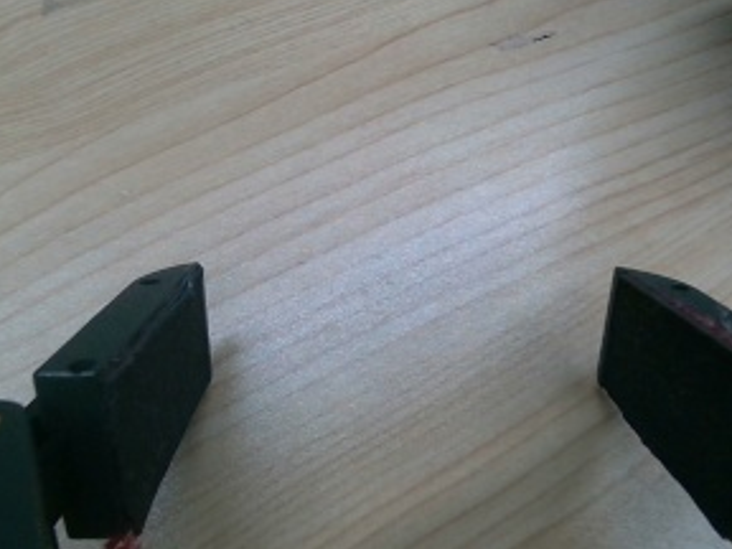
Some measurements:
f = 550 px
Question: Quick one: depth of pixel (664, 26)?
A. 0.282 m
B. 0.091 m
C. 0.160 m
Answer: C

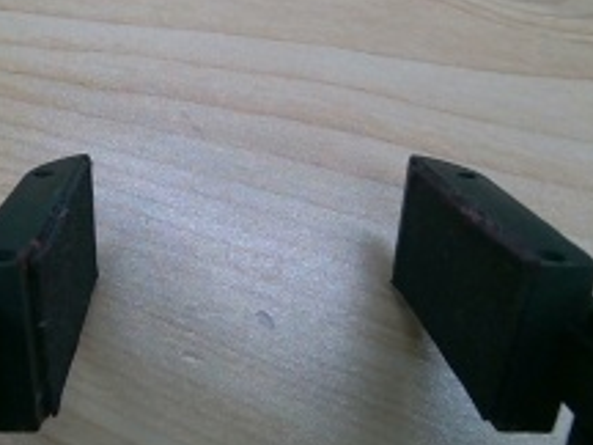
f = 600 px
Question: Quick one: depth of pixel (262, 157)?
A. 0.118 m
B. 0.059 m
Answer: A

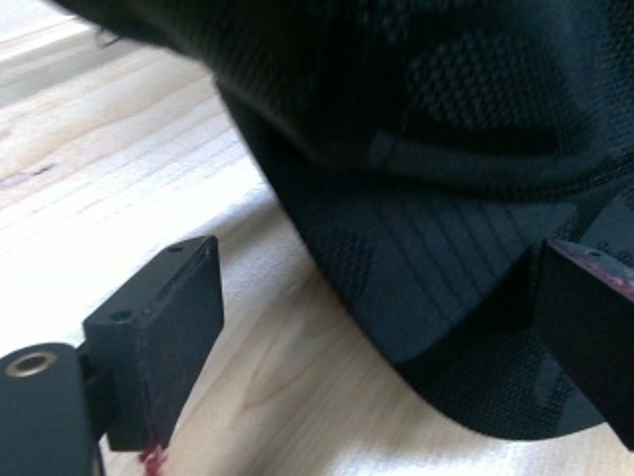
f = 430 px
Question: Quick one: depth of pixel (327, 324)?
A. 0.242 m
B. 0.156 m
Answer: B

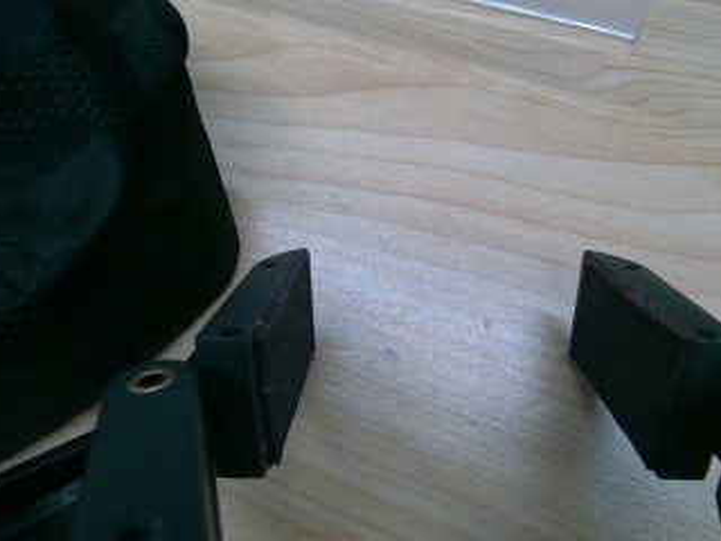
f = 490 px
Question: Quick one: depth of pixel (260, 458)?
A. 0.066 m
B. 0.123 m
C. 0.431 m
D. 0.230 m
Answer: A

